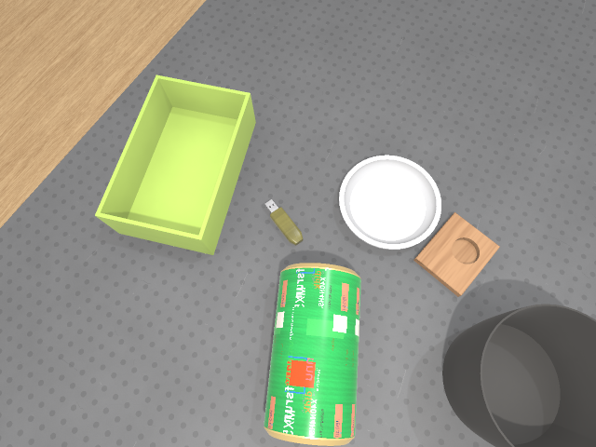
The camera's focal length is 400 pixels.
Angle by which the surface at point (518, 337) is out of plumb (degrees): 90
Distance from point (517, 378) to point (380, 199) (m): 0.188
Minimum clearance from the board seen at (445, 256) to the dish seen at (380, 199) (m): 0.005
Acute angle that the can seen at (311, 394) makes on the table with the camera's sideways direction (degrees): 85
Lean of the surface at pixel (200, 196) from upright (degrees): 90
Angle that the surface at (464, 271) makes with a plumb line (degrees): 90
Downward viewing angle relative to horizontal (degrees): 70
